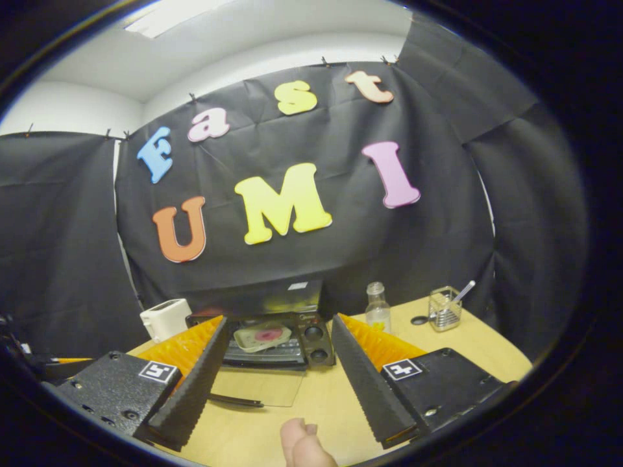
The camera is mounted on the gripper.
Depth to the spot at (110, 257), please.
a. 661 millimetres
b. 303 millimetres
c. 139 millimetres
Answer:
a.
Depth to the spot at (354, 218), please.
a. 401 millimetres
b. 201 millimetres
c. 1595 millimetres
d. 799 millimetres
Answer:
d.
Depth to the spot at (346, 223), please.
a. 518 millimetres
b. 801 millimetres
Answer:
b.
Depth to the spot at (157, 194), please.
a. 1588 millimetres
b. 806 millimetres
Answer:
b.
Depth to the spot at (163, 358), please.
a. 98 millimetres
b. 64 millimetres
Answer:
b.
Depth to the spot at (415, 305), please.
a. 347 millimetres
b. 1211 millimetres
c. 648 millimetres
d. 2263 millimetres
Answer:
c.
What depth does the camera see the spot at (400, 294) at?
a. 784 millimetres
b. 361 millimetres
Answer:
a.
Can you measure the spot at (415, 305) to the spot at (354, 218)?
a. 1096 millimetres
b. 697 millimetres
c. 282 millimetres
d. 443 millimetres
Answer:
d.
